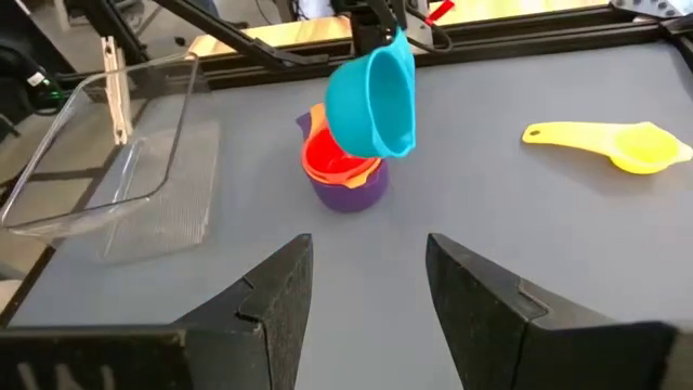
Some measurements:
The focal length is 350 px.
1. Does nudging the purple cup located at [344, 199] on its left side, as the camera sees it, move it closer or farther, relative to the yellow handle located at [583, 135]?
closer
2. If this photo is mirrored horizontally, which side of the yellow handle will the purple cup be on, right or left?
right
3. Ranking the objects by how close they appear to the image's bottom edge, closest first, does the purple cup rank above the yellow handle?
yes
